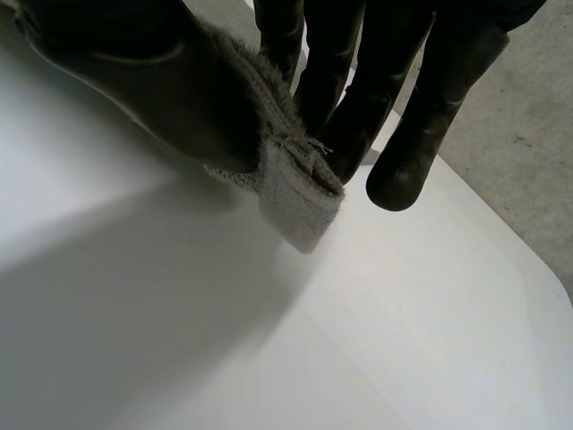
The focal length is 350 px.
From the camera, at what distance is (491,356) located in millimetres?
283

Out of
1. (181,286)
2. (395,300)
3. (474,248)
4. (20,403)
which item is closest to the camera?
(20,403)

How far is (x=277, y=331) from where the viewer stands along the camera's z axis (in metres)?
0.171

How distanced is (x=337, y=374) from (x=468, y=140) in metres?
0.564

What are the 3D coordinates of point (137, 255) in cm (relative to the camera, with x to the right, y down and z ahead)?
(-6.4, 1.9, 15.3)

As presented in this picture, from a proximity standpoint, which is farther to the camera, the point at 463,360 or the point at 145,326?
the point at 463,360

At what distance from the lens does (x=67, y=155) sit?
0.159 metres

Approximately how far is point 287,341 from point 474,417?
144 millimetres

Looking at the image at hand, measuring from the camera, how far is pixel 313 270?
0.716 feet

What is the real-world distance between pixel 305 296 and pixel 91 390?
11.3 centimetres

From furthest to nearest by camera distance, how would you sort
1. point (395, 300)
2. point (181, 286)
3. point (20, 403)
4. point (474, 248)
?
point (474, 248) → point (395, 300) → point (181, 286) → point (20, 403)

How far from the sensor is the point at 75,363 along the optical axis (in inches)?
4.60

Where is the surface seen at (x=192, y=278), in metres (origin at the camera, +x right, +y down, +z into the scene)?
(-0.042, 0.031, 0.163)

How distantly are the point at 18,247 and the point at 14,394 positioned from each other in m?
0.051

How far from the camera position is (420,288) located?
0.925ft

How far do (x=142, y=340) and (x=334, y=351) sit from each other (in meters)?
0.098

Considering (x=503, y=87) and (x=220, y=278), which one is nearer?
(x=220, y=278)

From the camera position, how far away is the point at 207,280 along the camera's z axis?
0.167 meters

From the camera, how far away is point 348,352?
191 millimetres

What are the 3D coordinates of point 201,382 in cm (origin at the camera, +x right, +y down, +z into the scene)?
(-3.2, 6.6, 13.7)

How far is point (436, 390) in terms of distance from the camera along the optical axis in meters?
0.215

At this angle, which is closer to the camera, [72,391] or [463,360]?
[72,391]

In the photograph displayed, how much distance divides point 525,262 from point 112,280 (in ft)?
1.926
